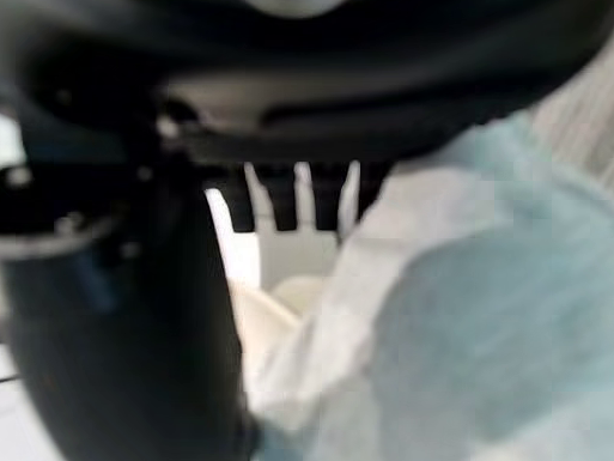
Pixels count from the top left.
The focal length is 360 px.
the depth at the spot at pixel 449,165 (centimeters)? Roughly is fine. 9 centimeters
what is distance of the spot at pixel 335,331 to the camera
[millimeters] 106 millimeters
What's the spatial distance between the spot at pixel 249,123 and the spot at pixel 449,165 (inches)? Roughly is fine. 2 inches
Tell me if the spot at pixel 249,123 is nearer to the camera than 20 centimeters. yes
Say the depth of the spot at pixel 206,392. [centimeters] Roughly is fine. 9 centimeters
